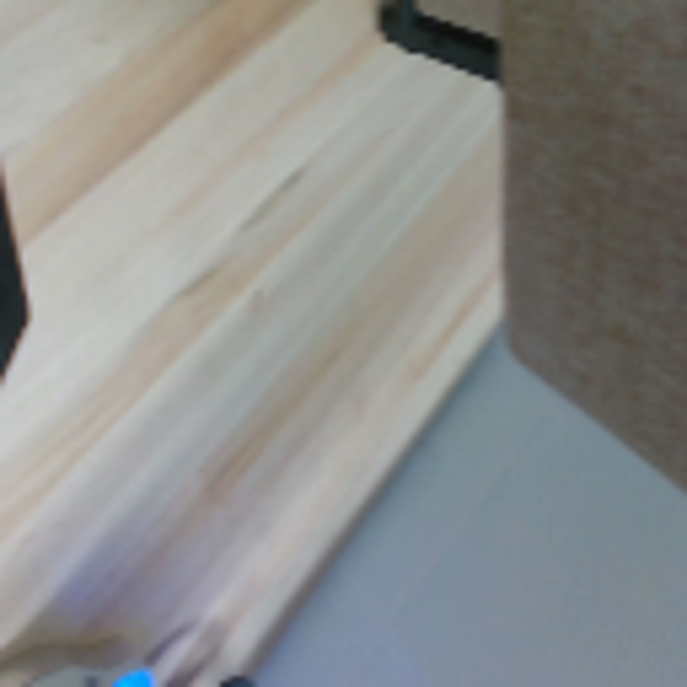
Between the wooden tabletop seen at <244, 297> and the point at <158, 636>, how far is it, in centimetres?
20.3 centimetres
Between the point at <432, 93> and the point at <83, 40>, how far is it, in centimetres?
29.0 centimetres
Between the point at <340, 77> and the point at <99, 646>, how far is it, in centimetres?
34.7 centimetres
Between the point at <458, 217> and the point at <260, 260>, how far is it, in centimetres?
22.8 centimetres
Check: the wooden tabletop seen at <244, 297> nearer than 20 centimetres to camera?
No
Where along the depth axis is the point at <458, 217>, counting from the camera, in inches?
24.6 inches
